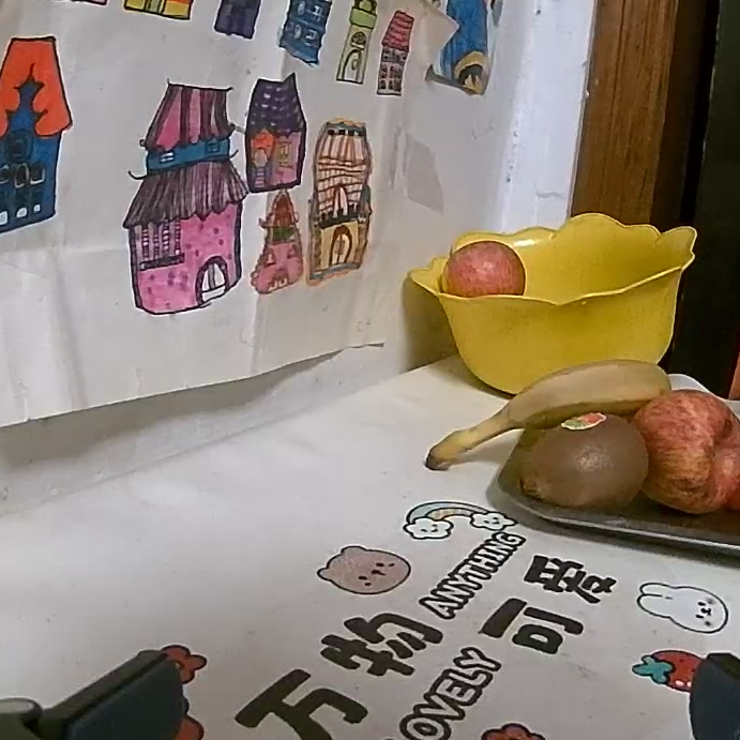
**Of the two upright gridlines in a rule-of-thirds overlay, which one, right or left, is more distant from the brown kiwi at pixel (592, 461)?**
Left

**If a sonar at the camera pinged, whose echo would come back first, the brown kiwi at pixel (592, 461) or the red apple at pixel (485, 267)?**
The brown kiwi

